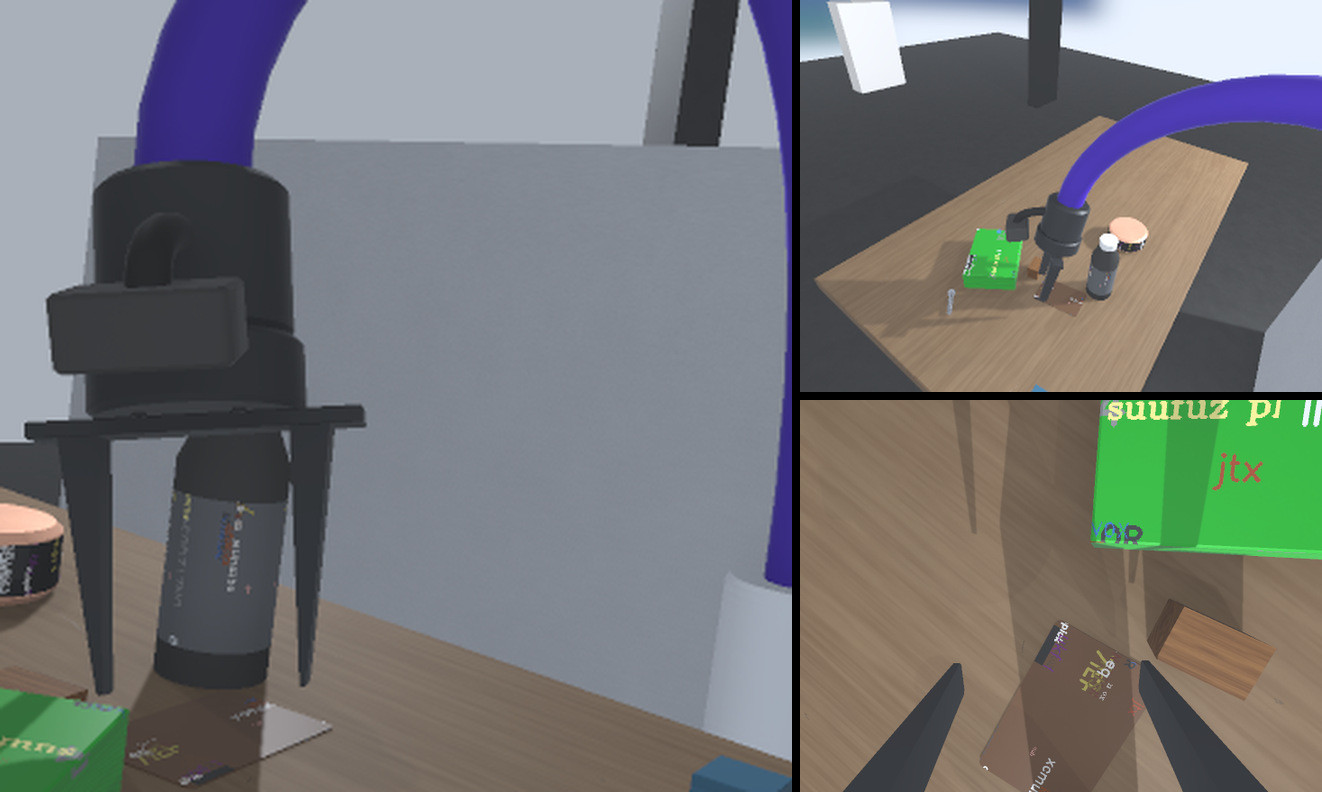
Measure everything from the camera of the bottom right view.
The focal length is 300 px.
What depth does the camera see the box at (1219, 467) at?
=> 3.6 inches.
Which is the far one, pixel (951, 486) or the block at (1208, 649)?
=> Pixel (951, 486).
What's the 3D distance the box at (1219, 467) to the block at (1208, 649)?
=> 2.3 inches.
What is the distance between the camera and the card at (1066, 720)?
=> 5.6 inches.
